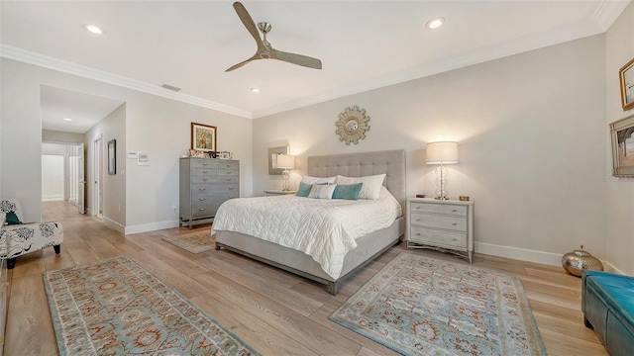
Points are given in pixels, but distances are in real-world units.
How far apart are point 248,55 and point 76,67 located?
276 centimetres

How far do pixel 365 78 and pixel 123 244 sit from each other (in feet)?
15.4

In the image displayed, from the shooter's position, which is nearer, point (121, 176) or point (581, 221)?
point (581, 221)

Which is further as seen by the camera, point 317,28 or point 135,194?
point 135,194

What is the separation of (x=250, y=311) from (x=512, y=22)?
3896mm

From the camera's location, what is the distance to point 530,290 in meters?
2.10

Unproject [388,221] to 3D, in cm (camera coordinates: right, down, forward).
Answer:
(97, 58, 309)

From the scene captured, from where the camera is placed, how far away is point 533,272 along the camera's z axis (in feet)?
8.13

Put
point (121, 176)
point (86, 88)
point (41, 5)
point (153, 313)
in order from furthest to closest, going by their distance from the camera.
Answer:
point (121, 176)
point (86, 88)
point (41, 5)
point (153, 313)

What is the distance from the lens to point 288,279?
2.36 m

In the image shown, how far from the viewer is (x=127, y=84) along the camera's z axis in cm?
404

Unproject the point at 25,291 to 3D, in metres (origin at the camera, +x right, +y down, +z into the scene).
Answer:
(-2.67, 1.04, 2.08)

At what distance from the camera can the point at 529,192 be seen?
9.18 feet

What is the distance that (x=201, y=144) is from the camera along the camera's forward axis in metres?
5.12

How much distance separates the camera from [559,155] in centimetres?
263

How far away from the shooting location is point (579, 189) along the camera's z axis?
8.36 feet

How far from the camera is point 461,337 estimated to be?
59.1 inches

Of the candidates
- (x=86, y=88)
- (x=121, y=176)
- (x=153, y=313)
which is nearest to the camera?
(x=153, y=313)

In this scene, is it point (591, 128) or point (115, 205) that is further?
point (115, 205)

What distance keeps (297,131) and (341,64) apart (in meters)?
1.99

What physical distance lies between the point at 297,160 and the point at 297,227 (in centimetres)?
300

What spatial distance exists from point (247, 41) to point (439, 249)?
3.77m

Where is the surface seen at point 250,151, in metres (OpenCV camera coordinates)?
(-1.81, -0.71, 6.16)
